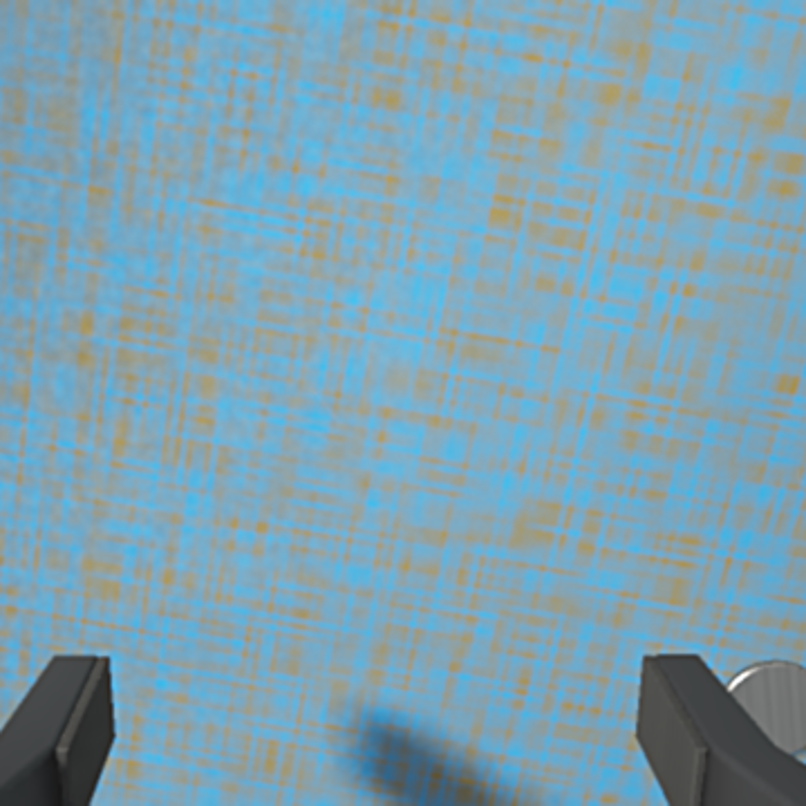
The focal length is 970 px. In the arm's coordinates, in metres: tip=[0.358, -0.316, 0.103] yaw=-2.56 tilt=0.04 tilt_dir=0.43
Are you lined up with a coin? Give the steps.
Coin: pixel (782, 701)
Going straight down, the gripper lands at: (376, 591)
Gap right in the picture: about 0.076 m
Gap up in the picture: about -0.020 m
Picture right, in the arm's axes = (cos(yaw), sin(yaw)) = (cos(-2.56), sin(-2.56)) = (-0.836, -0.549)
Picture up, in the arm's axes = (-sin(yaw), cos(yaw)) = (0.549, -0.836)
Move = gap right * picture right + gap up * picture up = 0.076 * (-0.836, -0.549) + (-0.020) * (0.549, -0.836) = (-0.075, -0.025) m
Target = tip + move = (0.358, -0.316) + (-0.075, -0.025) = (0.283, -0.341) m
Length of the move = sqrt((-0.075)^2 + (-0.025)^2) = 0.079 m
Lined up (within 0.02 m)? 0.079 >= 0.02, so no
